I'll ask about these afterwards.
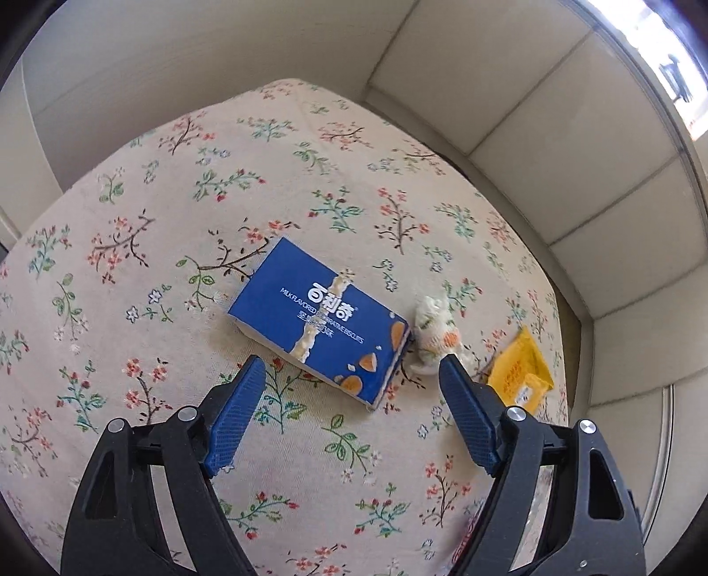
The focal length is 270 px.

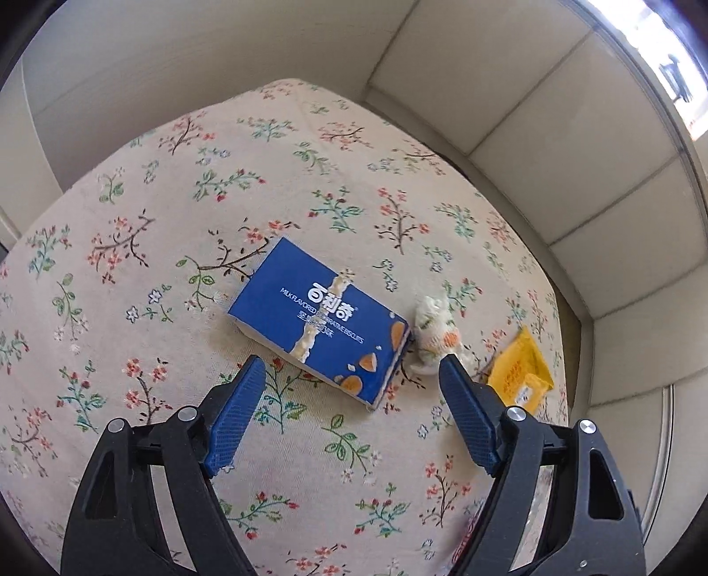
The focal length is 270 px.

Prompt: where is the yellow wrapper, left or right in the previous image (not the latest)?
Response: Right.

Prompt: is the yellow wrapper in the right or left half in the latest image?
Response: Right.

